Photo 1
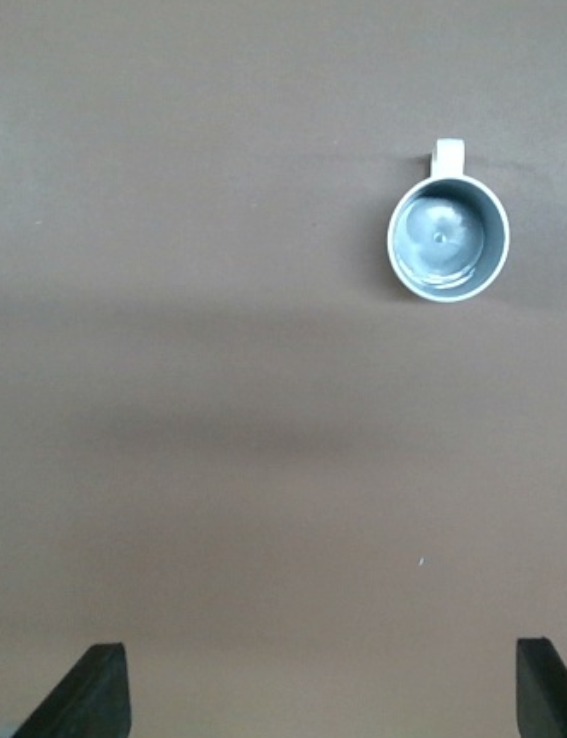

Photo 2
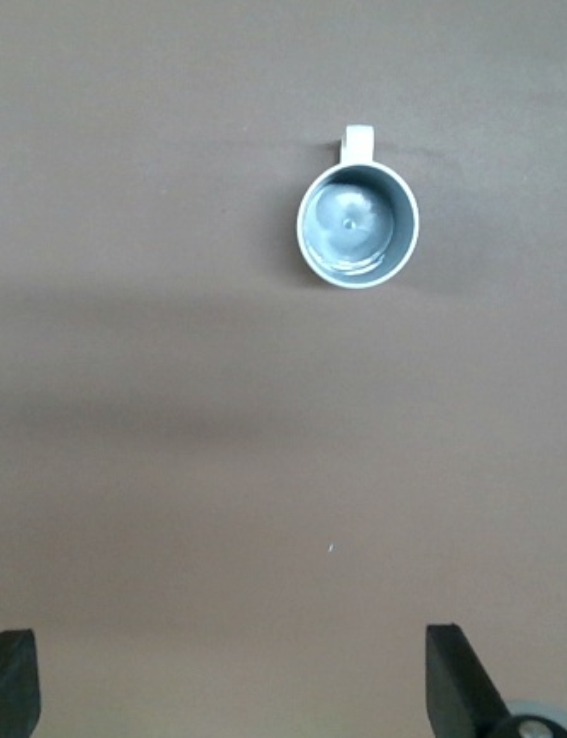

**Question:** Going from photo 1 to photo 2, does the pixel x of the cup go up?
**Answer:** no

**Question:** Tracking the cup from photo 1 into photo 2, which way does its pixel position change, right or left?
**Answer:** left

